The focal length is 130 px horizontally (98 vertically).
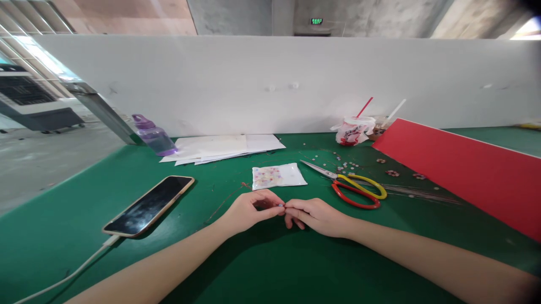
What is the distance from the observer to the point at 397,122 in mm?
444

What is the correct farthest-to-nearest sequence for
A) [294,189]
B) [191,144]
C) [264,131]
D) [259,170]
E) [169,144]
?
[264,131] → [191,144] → [169,144] → [259,170] → [294,189]

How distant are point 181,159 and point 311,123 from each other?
54.5 centimetres

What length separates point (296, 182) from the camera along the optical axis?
348 mm

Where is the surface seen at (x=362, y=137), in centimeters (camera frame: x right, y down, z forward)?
(35.4, -7.3, 53.3)

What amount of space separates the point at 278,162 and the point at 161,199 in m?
0.31

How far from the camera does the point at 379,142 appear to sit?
1.626 ft

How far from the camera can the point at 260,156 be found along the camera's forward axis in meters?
0.46

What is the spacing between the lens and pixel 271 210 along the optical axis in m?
0.23

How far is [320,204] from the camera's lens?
23.0 cm

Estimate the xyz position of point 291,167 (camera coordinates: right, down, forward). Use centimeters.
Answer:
(4.9, 6.4, 40.3)

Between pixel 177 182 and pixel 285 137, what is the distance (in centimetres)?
43.4

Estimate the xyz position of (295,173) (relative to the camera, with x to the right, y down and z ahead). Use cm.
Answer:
(6.0, 8.4, 38.0)

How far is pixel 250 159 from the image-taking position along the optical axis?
447mm

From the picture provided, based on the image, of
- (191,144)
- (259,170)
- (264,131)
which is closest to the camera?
(259,170)

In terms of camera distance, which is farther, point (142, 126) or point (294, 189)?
point (142, 126)

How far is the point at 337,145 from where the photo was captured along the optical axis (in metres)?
0.54

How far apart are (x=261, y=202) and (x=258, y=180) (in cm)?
9.7

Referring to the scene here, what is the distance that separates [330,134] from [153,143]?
0.70m

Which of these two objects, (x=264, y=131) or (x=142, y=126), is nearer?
(x=142, y=126)

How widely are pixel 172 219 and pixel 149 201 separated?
82 millimetres

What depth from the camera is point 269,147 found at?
50.3 centimetres

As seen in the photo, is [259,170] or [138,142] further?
[138,142]
